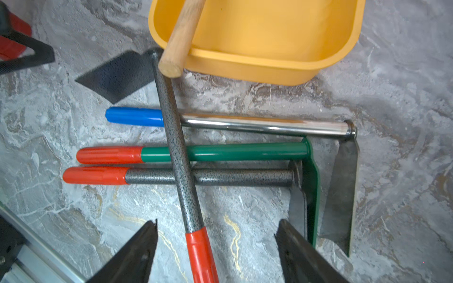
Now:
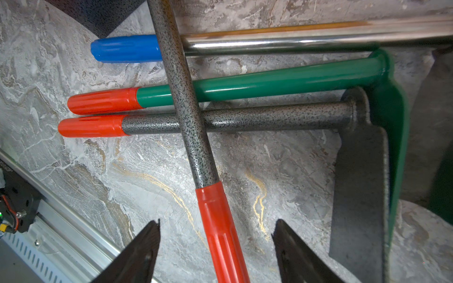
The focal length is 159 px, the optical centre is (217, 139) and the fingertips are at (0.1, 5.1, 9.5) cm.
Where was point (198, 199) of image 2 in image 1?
[187, 242]
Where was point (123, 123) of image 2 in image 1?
[126, 175]
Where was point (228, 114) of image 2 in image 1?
[212, 174]
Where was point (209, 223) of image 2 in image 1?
[194, 262]
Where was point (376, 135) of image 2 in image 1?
[302, 197]
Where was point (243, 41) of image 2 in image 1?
[224, 122]
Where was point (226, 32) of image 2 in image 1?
[212, 115]
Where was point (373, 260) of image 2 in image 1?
out of view
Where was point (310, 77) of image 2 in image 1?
[267, 151]
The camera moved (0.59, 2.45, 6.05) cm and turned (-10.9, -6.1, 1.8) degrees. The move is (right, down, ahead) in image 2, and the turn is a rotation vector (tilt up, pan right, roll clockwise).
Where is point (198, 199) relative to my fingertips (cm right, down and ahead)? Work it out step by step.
In image 1: (187, 242)
Lens distortion: small
With the camera's turn undone = (187, 242) rotated by (10.9, 6.1, -1.8) degrees = (209, 203)
Parallax in x = 209 - 198 = 11 px
Pixels from centre = 209 - 217 = -8 px
Depth = (focal length * move right - pixels from centre * move ahead) / parallax = (159 * 0.59 - (-8) * 6.05) / 11 = (93.81 - (-48.4)) / 11 = 142.21 / 11 = 12.9 cm
Right of the camera ~ -1.5 cm
Down from the camera ~ 4.6 cm
From the fingertips = (right, down, depth) - fingertips = (-1.5, 4.6, 12.9) - (0.1, 5.1, 9.5) = (-1.6, -0.5, 3.4) cm
Is that point where the fingertips would close? no
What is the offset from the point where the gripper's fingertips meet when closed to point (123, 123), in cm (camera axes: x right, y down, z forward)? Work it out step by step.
In image 1: (126, 175)
Lens distortion: small
With the camera's turn undone = (126, 175) rotated by (10.9, 6.1, -1.8) degrees = (150, 145)
Parallax in x = 150 - 123 = 27 px
Pixels from centre = 150 - 217 = -67 px
Depth = (focal length * move right - pixels from centre * move ahead) / parallax = (159 * 0.59 - (-67) * 6.05) / 27 = (93.81 - (-405.35)) / 27 = 499.16 / 27 = 18.5 cm
Right of the camera ~ -11.0 cm
Down from the camera ~ -1.7 cm
From the fingertips = (right, down, depth) - fingertips = (-11.0, -1.7, 18.5) - (0.1, 5.1, 9.5) = (-11.1, -6.8, 9.0) cm
Is that point where the fingertips would close? no
